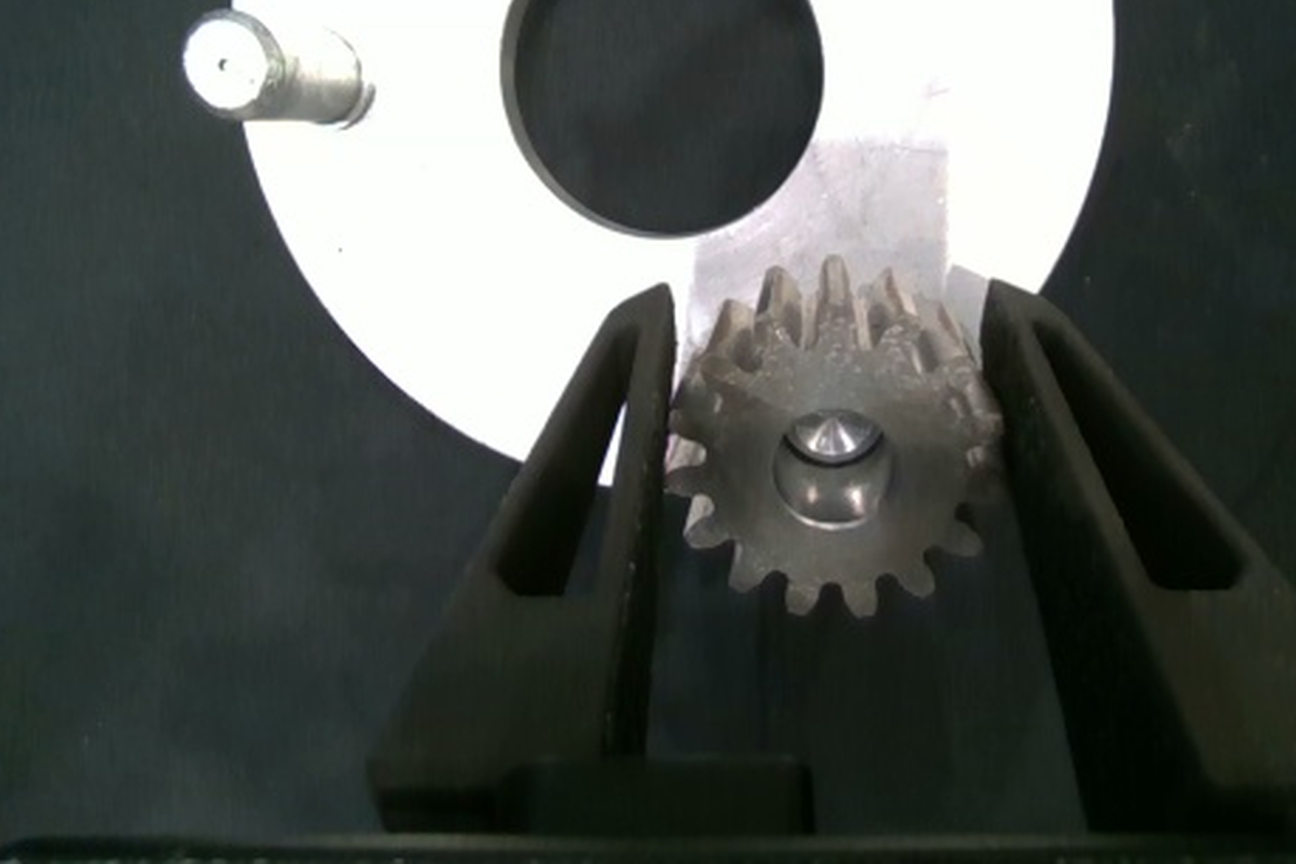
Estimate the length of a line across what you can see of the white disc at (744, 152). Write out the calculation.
Physical span ≈ 13.3 cm
Endpoints: (252, 152), (1096, 152)
Span in the image = 1096 - 252 = 844 px
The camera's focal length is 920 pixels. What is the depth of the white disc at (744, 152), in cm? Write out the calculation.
Depth = focal length · physical span / span in the image = 920 · 13.3 / 844 = 14.5 cm
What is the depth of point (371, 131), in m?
0.145
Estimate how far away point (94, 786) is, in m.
0.190
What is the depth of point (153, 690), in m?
0.183
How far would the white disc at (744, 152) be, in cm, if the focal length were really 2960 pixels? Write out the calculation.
Depth = focal length · physical span / span in the image = 2960 · 13.3 / 844 = 46.6 cm
